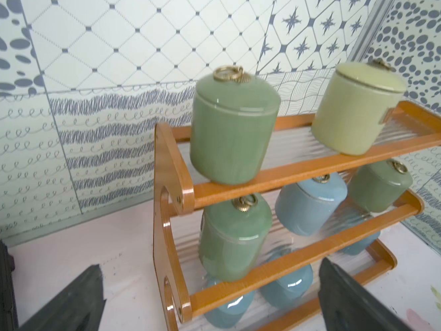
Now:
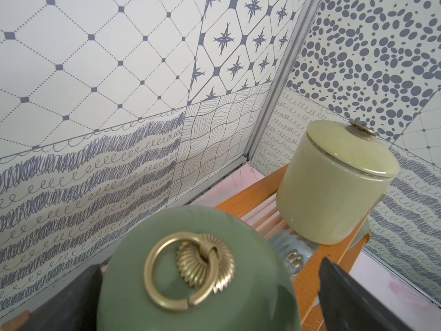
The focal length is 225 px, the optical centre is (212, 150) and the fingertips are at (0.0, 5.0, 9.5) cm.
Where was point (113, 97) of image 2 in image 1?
[204, 57]
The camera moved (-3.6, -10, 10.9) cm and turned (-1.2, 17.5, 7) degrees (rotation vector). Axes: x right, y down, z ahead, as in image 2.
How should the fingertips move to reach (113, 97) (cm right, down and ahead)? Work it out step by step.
Same point in image 1: (204, 57)
Lens distortion: small, but non-square pixels can throw off triangulation
Depth by eye ≈ 29.3 cm
Right of the camera ≈ -12.9 cm
Down from the camera ≈ -6.4 cm
Offset = (right, down, depth) - fingertips = (-12.9, -6.4, 29.3) - (0.0, 5.0, 9.5) = (-12.9, -11.4, 19.8) cm
Between the fingers? no
